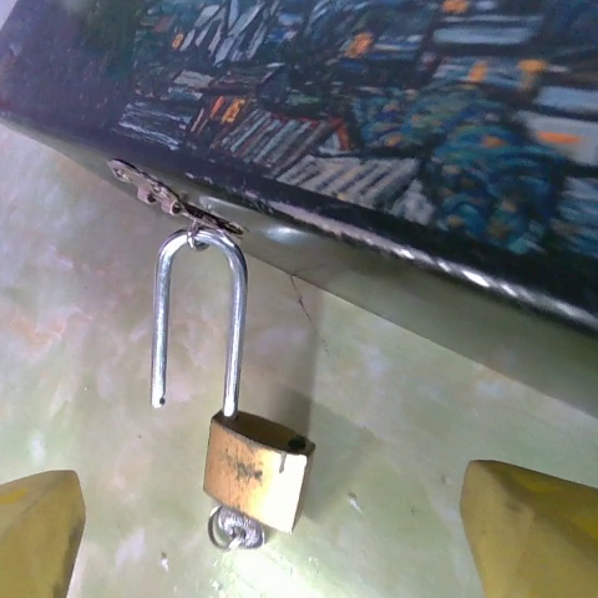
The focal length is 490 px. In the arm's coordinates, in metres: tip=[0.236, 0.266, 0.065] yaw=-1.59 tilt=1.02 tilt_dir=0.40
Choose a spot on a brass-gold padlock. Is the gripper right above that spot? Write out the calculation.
Brass-gold padlock: pixel (257, 472)
Spot straight below the gripper: (378, 501)
Error right in the picture: about -0.024 m
Error up in the picture: about 0.008 m
Picture right, in the arm's axes = (cos(yaw), sin(yaw)) = (cos(-1.59), sin(-1.59)) = (-0.019, -1.000)
Picture up, in the arm's axes = (-sin(yaw), cos(yaw)) = (1.000, -0.019)
Move = error right * picture right + error up * picture up = -0.024 * (-0.019, -1.000) + 0.008 * (1.000, -0.019) = (0.008, 0.024) m
Goal = tip + move = (0.236, 0.266) + (0.008, 0.024) = (0.244, 0.290) m
Distance to move = sqrt(0.008^2 + 0.024^2) = 0.025 m
Lined up (within 0.02 m)? 0.025 >= 0.02, so no
